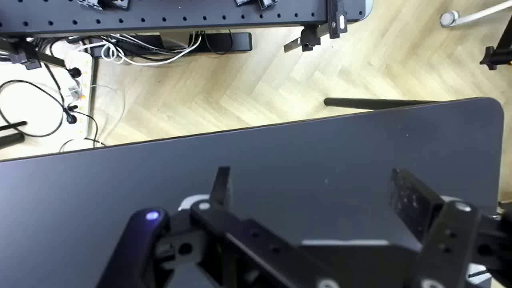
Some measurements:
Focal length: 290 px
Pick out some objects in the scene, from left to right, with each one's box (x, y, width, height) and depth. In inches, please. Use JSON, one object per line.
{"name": "white power strip", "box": [61, 52, 33, 87], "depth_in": 41.8}
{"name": "white cable", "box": [73, 36, 129, 30], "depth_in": 42.5}
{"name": "white object", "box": [440, 0, 72, 28], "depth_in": 52.8}

